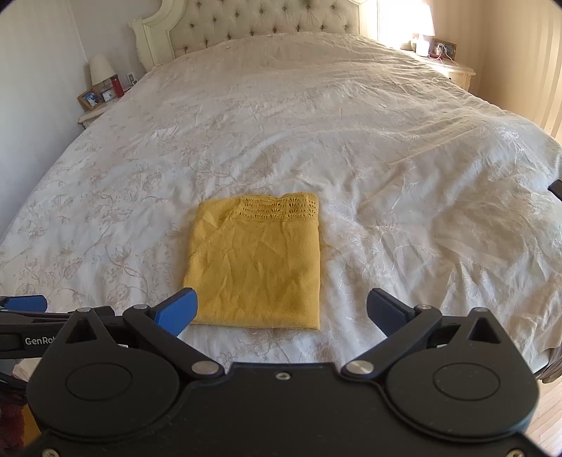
Work out whether the point at (207, 161) or the point at (449, 265) is the more distant one.
The point at (207, 161).
Along the viewing direction, how far away is the point at (399, 52)?
106.1 centimeters.
what depth is the point at (93, 179) at
61.3 centimeters.
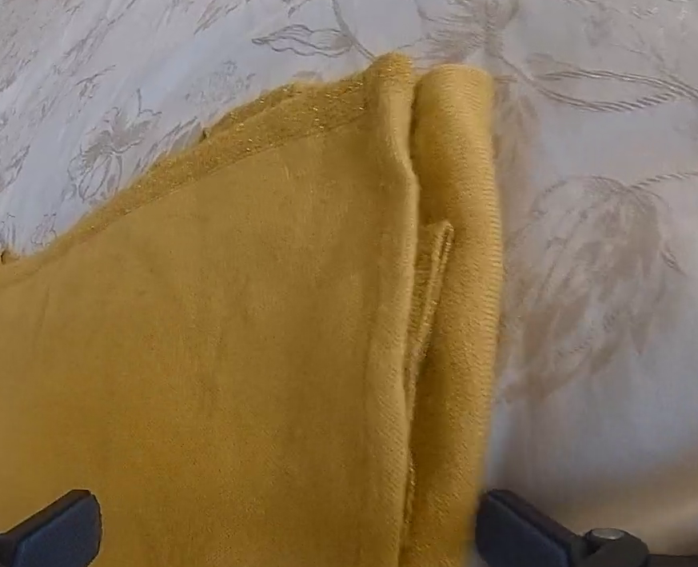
Work out whether the point at (468, 445) or the point at (696, 424) is the more distant one.
The point at (468, 445).
Along the viewing direction, how far away is the point at (684, 0)?
14.2 centimeters.
what depth is the point at (158, 179) at
23.5 centimeters.
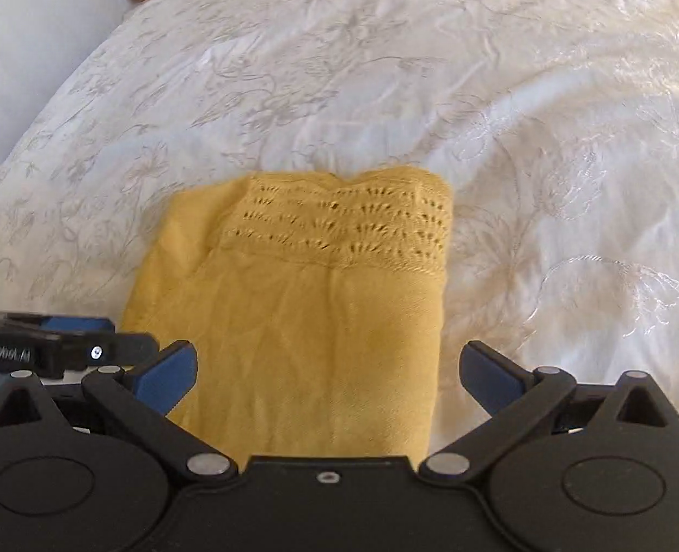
Work out whether the point at (609, 278) or the point at (505, 61) is the more distant one.
The point at (505, 61).
Along the viewing direction, how far away is the point at (13, 265)?
40.3 centimeters.
what depth is the point at (277, 121) at
33.3 centimeters.
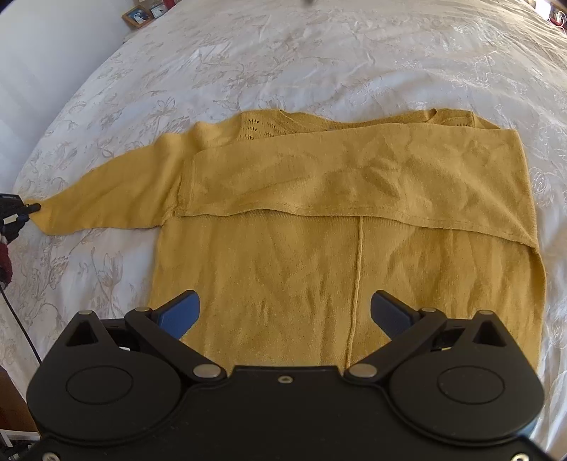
Work out whether the point at (419, 344) or the point at (143, 286) is the more distant one.
The point at (143, 286).
Along the viewing direction, how far away is the point at (259, 209)?
24.7 centimeters.
what depth is the point at (474, 127) at
23.2 centimeters.
